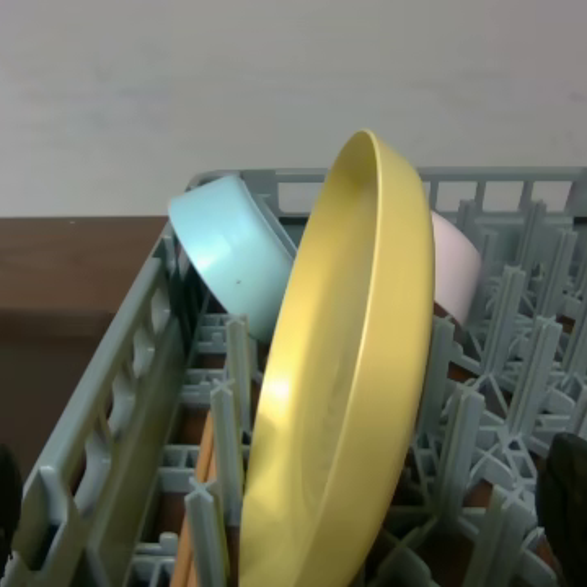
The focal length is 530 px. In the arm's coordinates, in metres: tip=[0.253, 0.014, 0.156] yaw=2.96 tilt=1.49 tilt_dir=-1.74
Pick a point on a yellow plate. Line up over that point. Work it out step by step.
Yellow plate: at (335, 323)
Going straight down, the gripper lands: below the picture
Error right in the picture ≈ 0.026 m
Error up in the picture ≈ 0.150 m
Picture right, in the arm's axes = (cos(yaw), sin(yaw)) = (cos(2.96), sin(2.96)) = (-0.984, 0.181)
Picture up, in the arm's axes = (-sin(yaw), cos(yaw)) = (-0.181, -0.984)
Move = error right × picture right + error up × picture up = 0.026 × (-0.984, 0.181) + 0.150 × (-0.181, -0.984) = (-0.053, -0.143) m
New position = tip + move = (0.253, 0.014) + (-0.053, -0.143) = (0.200, -0.129) m
Length of the move = √((-0.053)² + (-0.143)²) = 0.153 m
Lined up to begin with (within 0.02 m)? 0.153 ≥ 0.02, so no
